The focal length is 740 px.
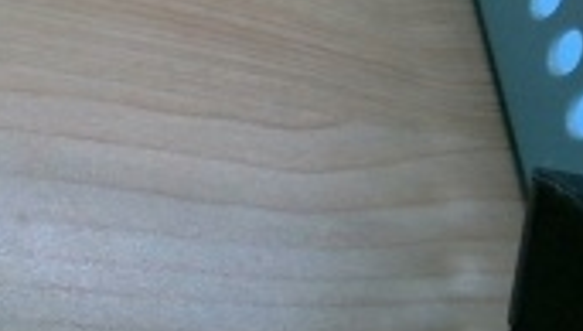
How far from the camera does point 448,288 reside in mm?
148

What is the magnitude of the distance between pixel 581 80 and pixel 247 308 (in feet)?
0.257

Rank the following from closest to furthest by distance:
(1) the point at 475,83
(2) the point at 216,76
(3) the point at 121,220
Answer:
(3) the point at 121,220
(2) the point at 216,76
(1) the point at 475,83

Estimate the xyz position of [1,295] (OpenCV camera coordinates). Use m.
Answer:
(-0.046, 0.021, 0.113)

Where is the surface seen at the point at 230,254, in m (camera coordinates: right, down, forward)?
(-0.011, 0.016, 0.133)

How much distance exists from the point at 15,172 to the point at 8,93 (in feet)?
0.055

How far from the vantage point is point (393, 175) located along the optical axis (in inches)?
6.19

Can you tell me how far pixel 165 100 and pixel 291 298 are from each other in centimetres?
4.5

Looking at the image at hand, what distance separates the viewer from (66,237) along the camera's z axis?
0.400 ft

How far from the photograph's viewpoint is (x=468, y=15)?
0.630 ft

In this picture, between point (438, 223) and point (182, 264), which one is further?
point (438, 223)

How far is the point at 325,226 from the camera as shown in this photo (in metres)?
0.144

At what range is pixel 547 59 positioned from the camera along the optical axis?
16.3 centimetres

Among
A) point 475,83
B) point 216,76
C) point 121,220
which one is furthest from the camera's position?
point 475,83

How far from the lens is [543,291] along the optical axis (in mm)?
99

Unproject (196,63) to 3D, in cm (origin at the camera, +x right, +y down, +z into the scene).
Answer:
(-2.0, -2.1, 15.2)

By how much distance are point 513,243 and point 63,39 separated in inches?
3.94

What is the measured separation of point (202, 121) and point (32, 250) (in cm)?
4.3

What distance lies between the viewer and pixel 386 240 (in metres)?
0.148

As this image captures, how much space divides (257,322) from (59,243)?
0.037m

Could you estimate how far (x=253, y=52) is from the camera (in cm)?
15.9

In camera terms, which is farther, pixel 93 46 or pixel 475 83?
pixel 475 83
